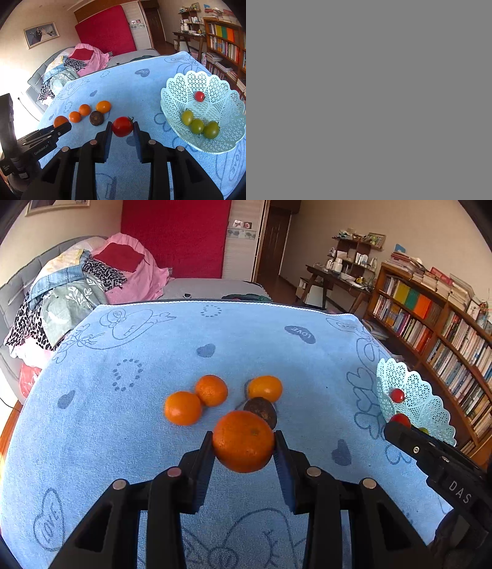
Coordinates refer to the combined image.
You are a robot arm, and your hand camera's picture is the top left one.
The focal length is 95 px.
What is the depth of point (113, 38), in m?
2.513
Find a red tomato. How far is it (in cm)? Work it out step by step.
Pixel: (122, 126)
Opposite edges: (122, 116), (122, 137)
Span in pixels = 137 - 116 = 21 px
Actual span ~ 2.6 cm
Depth = focal length * actual span / span in pixels = 95 * 2.6 / 21 = 11.8 cm
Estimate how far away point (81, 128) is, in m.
0.254
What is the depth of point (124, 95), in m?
0.301
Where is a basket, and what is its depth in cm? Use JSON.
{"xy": [173, 98], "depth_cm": 19.2}
